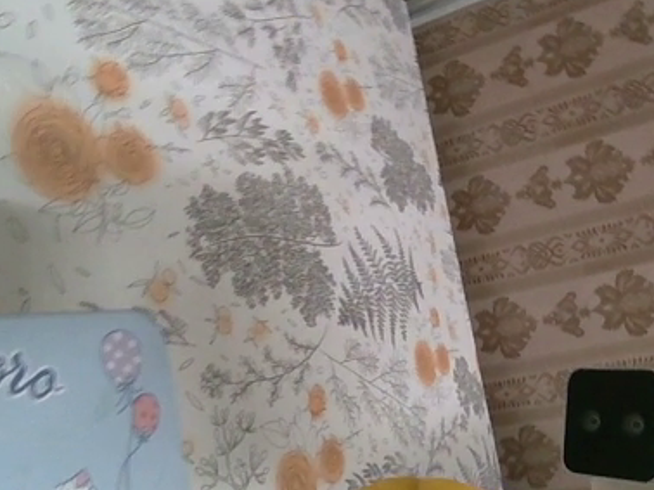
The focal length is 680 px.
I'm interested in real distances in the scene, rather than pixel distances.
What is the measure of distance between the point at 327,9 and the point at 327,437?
0.358 m

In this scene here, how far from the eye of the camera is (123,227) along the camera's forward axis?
32.9 centimetres

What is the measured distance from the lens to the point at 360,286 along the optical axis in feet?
1.683

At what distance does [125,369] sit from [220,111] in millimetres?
235

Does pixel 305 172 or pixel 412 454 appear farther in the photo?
pixel 412 454

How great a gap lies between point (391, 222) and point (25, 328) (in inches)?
16.85

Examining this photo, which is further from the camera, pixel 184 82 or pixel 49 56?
pixel 184 82

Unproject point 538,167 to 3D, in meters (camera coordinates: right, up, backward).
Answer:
(0.233, 0.086, -0.722)

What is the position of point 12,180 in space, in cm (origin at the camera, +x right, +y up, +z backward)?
(-12.5, 2.6, -28.6)

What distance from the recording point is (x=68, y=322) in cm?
19.9

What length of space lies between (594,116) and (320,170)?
355 millimetres

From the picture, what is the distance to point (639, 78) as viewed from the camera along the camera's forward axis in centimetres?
67.2

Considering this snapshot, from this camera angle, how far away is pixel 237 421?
0.362 metres

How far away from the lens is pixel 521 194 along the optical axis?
72.9 centimetres

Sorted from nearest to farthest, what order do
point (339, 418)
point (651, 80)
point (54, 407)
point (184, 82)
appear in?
point (54, 407), point (184, 82), point (339, 418), point (651, 80)

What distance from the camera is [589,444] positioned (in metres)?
0.237

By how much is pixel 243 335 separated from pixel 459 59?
51.9 centimetres

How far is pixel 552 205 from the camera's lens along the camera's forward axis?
2.330 feet

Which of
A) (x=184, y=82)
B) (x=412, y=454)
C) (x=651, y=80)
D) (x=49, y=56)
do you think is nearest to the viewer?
(x=49, y=56)

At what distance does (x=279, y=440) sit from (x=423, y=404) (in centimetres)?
20.0

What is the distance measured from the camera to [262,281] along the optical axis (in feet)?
1.344

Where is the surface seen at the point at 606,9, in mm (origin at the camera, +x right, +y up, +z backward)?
(298, 252, -696)

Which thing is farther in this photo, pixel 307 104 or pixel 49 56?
pixel 307 104
